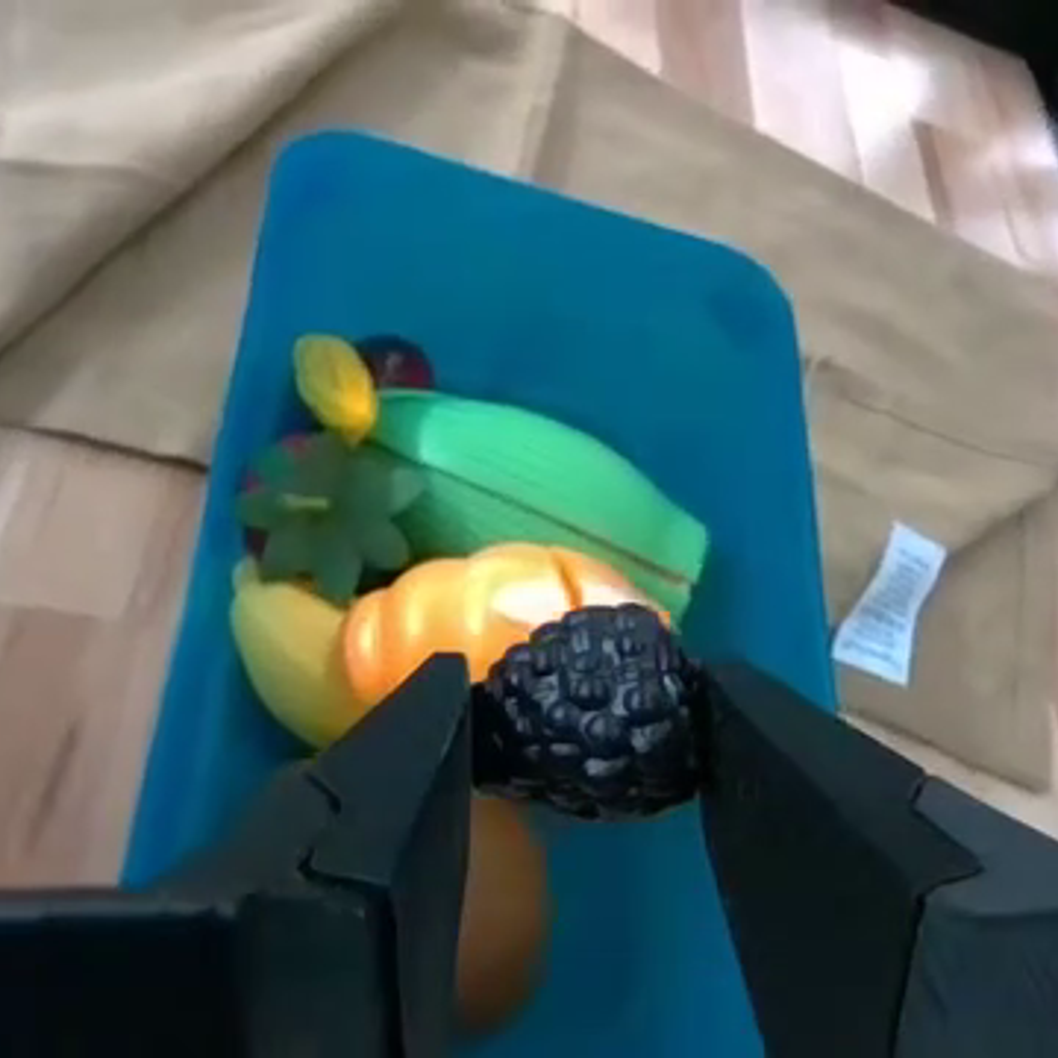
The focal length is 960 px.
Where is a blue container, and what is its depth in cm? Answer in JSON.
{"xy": [586, 318], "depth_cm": 24.5}
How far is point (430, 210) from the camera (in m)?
0.219
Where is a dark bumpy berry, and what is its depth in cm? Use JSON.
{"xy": [586, 700], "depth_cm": 10.1}
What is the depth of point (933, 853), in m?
0.063
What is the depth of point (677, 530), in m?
0.220
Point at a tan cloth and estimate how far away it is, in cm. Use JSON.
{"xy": [7, 280], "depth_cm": 22.6}
